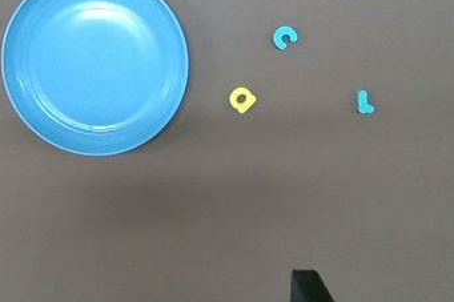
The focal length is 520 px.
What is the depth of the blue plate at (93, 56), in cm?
55.1
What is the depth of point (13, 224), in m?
0.597
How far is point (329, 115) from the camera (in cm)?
56.7
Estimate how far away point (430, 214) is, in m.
0.581
